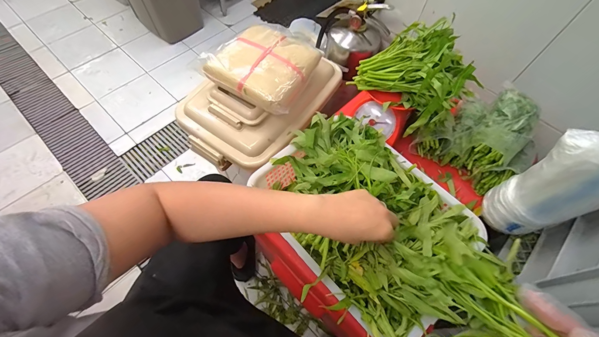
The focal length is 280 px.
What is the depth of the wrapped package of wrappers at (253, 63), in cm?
71.7
